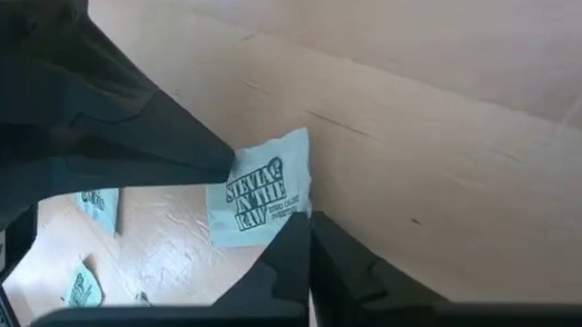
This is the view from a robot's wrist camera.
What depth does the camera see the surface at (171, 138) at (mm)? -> 114 millimetres
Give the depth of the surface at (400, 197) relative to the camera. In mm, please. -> 93 millimetres
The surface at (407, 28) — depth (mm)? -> 89 millimetres
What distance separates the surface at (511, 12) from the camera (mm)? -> 76 millimetres
